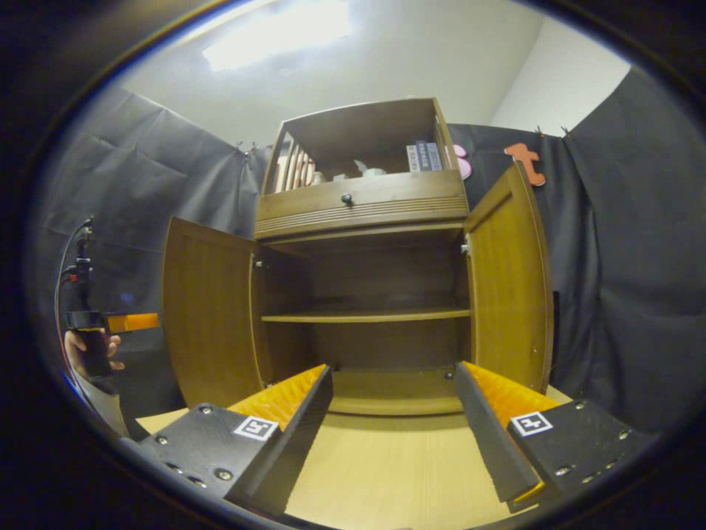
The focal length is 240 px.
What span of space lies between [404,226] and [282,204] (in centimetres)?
33.1

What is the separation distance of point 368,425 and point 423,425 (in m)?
0.138

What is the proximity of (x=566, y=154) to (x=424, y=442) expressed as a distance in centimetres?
139.0

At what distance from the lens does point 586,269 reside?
56.9 cm

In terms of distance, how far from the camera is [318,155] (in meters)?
0.937

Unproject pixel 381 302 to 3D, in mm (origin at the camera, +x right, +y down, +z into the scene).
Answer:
(94, 145, 778)

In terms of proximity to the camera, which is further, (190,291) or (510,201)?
(190,291)

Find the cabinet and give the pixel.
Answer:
(365,214)

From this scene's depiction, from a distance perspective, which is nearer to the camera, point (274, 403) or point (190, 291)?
point (274, 403)

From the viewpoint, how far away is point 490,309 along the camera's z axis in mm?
293

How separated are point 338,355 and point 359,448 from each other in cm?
44.7

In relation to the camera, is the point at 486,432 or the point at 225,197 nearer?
the point at 486,432

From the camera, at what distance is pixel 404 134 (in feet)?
2.514

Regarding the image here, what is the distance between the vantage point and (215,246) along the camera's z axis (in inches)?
17.57

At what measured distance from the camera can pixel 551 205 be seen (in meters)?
0.680

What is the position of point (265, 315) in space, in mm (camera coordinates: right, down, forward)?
(-234, 147, 581)

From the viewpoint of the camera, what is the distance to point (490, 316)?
29.1 cm

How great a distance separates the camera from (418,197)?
0.488 metres
